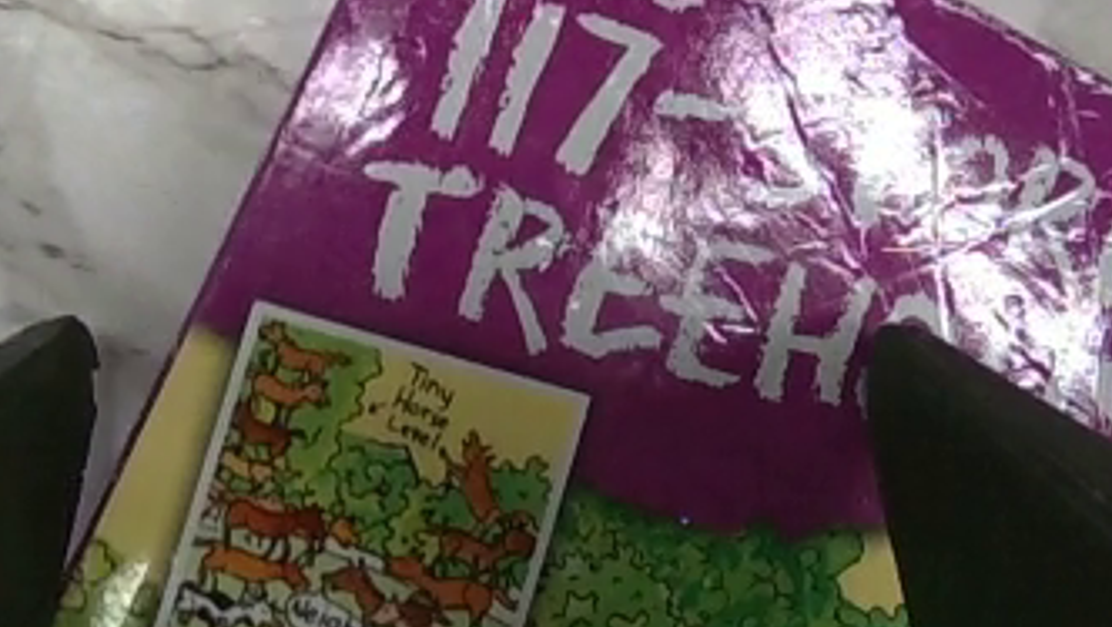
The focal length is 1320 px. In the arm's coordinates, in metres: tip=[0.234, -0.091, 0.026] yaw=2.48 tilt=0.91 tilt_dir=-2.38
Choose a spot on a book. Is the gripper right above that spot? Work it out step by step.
Book: pixel (628, 139)
Spot straight below the gripper: (477, 356)
Gap right in the image ≈ 0.015 m
Gap up in the image ≈ 0.024 m
Image right, in the arm's axes = (cos(yaw), sin(yaw)) = (cos(2.48), sin(2.48)) = (-0.789, 0.614)
Image up, in the arm's axes = (-sin(yaw), cos(yaw)) = (-0.614, -0.789)
Move = gap right * image right + gap up * image up = 0.015 * (-0.789, 0.614) + 0.024 * (-0.614, -0.789) = (-0.027, -0.010) m
Target = tip + move = (0.234, -0.091) + (-0.027, -0.010) = (0.207, -0.101) m
Distance to move = sqrt((-0.027)^2 + (-0.010)^2) = 0.029 m
Lined up (within 0.02 m)? 0.029 >= 0.02, so no
